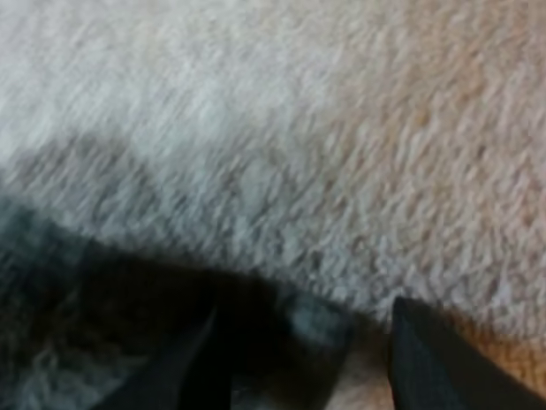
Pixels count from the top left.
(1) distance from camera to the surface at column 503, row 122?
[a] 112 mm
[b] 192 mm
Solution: [a] 112 mm
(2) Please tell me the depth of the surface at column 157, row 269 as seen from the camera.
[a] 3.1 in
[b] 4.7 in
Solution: [b] 4.7 in
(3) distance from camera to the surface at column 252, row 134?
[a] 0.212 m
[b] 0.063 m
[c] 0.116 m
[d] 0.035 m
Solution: [c] 0.116 m
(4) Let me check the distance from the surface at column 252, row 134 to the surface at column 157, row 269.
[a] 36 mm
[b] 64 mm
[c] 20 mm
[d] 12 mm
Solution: [a] 36 mm
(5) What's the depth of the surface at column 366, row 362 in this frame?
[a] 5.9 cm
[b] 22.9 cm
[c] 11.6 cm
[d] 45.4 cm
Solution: [c] 11.6 cm
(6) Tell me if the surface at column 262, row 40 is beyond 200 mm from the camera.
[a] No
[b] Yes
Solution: [a] No
